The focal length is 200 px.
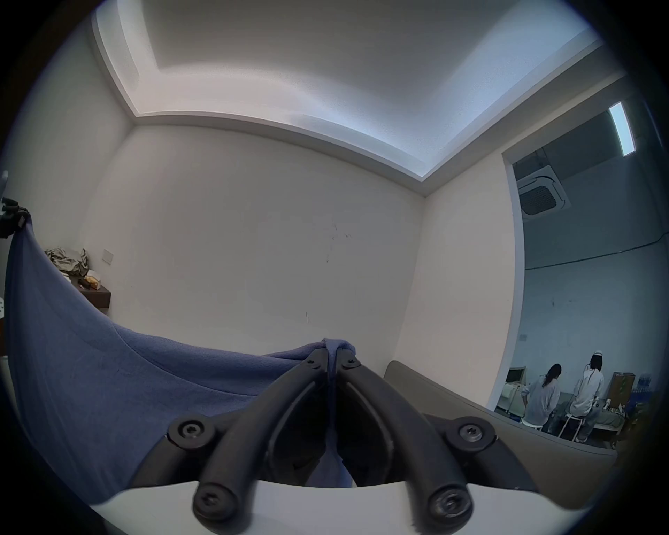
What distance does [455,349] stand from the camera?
0.821 metres

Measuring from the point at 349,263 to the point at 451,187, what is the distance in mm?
969

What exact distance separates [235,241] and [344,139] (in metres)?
1.116

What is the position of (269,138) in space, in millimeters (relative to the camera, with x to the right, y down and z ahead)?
(-530, -1051, 1329)

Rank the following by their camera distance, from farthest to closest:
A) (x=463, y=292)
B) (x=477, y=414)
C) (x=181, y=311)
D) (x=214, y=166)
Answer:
(x=214, y=166), (x=181, y=311), (x=463, y=292), (x=477, y=414)

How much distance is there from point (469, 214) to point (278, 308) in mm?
1334

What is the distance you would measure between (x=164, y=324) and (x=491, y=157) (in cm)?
241.2

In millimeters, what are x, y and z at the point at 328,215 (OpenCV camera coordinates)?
(-42, -365, 1353)

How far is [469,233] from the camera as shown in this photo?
971 mm

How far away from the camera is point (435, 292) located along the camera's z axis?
44.95 inches

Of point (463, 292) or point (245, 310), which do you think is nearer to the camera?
point (463, 292)

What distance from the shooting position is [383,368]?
4.249 ft

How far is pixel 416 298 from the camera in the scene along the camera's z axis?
51.70 inches

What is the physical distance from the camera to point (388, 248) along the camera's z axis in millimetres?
1422

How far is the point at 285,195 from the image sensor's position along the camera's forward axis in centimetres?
130.3

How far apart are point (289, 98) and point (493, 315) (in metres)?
1.997

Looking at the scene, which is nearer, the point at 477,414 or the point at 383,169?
the point at 477,414

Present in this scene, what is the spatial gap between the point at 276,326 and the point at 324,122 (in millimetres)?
1596

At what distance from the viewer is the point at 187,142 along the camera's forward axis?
1161 millimetres

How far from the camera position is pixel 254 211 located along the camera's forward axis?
48.97 inches

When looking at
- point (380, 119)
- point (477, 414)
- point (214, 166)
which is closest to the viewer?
point (477, 414)

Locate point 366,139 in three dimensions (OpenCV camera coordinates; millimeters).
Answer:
(260, -1053, 1391)

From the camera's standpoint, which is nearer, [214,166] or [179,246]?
[179,246]
